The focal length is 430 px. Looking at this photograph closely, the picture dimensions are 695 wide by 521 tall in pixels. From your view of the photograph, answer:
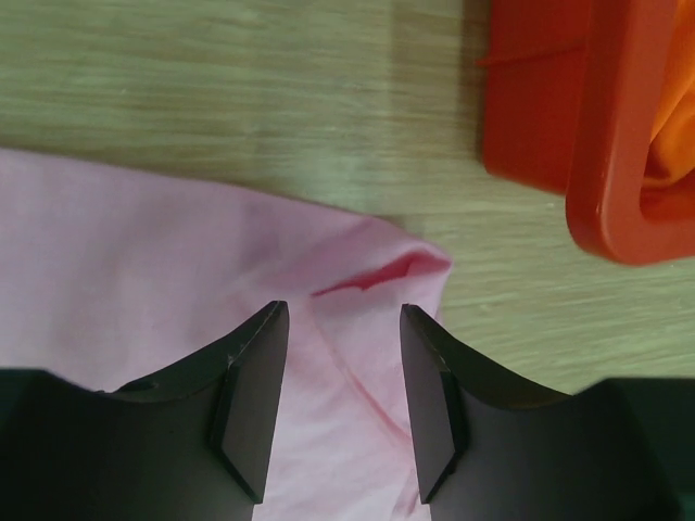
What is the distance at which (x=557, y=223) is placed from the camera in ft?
0.67

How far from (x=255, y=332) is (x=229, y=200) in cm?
6.1

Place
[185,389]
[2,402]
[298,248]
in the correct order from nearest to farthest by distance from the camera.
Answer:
[2,402]
[185,389]
[298,248]

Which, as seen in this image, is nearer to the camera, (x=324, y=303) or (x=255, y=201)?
(x=255, y=201)

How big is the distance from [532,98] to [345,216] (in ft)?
0.25

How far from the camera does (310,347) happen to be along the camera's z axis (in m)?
0.18

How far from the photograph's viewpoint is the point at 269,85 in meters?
0.14

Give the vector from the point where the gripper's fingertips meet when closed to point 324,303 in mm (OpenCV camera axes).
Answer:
(-7, 0, 26)

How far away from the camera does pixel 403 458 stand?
21.8cm

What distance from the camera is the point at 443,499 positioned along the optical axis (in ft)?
0.28

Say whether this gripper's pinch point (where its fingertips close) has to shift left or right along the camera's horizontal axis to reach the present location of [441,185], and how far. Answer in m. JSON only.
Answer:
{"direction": "right", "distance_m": 0.041}

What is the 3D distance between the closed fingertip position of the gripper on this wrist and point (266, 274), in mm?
35

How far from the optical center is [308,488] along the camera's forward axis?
0.20 metres

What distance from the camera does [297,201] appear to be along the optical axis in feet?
0.52

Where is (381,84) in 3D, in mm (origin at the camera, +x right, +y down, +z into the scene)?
(12, -65, 157)

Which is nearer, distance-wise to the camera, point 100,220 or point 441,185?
point 100,220

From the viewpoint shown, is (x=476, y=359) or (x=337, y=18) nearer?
(x=476, y=359)

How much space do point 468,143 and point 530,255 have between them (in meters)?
0.07

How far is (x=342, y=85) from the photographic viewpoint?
0.15 m

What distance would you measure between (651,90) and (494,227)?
0.10m

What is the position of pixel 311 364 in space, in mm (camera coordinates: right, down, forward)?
(-16, 45, 182)

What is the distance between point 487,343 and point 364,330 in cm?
6.9

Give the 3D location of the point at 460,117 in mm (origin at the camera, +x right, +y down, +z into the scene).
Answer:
(45, -58, 171)

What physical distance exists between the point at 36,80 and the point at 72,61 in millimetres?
12

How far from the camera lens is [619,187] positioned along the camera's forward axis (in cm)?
10.4

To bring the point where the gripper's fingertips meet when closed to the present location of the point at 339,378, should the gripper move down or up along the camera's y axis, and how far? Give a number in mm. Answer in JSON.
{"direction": "down", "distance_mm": 35}

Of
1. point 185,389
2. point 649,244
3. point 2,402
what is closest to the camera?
point 2,402
